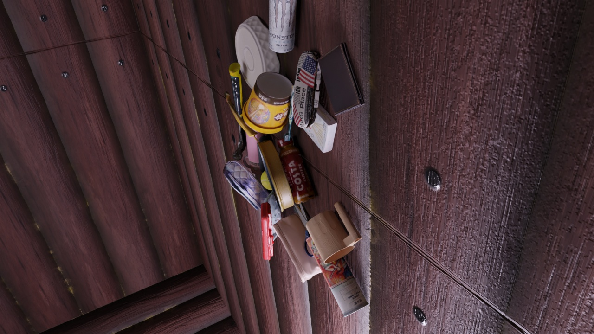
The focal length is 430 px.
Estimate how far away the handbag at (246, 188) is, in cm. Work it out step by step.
Edge pixels: (226, 163), (264, 201)
Actual size parallel to the image plane ≈ 17.8 cm
Apparent size = √((264 − 226)² + (201 − 163)²) = 54 px
Distance = focal length × actual size / apparent size = 430 × 17.8 / 54 = 141.7 cm
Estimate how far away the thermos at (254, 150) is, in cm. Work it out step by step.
Edge pixels: (253, 135), (255, 174)
Actual size parallel to the image plane ≈ 12.0 cm
Apparent size = √((255 − 253)² + (174 − 135)²) = 39 px
Distance = focal length × actual size / apparent size = 430 × 12.0 / 39 = 132.3 cm
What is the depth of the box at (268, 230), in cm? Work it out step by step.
Edge pixels: (270, 193), (272, 256)
Actual size parallel to the image plane ≈ 20.3 cm
Apparent size = √((272 − 270)² + (256 − 193)²) = 63 px
Distance = focal length × actual size / apparent size = 430 × 20.3 / 63 = 138.6 cm
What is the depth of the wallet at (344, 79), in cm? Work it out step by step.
Edge pixels: (329, 51), (350, 110)
Actual size parallel to the image plane ≈ 12.2 cm
Apparent size = √((350 − 329)² + (110 − 51)²) = 63 px
Distance = focal length × actual size / apparent size = 430 × 12.2 / 63 = 83.3 cm
